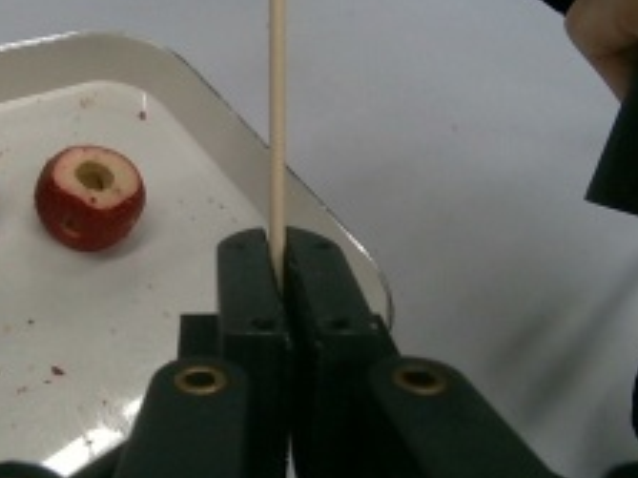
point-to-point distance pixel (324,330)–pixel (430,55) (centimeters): 29.5
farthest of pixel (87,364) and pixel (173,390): pixel (87,364)
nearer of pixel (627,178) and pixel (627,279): pixel (627,178)
